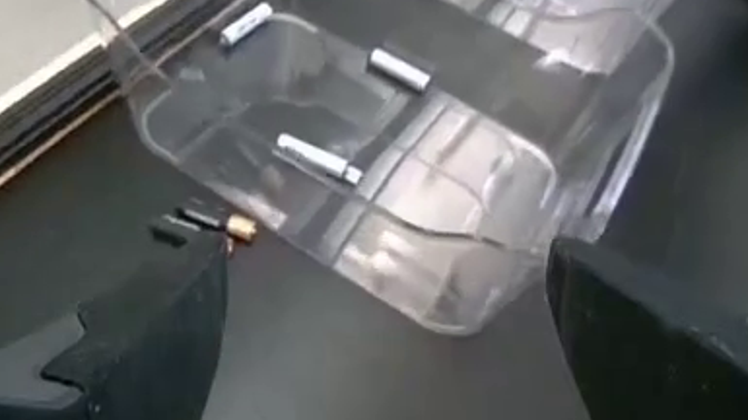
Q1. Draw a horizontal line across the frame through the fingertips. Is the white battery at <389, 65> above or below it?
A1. The white battery at <389, 65> appears above the fingertips in the frame.

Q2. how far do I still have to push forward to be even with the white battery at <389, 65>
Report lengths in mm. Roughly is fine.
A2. 322 millimeters along the approach axis.

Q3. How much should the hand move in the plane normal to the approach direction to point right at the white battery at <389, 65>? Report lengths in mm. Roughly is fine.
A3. Move the gripper 27 millimeters right and 28 millimeters down.

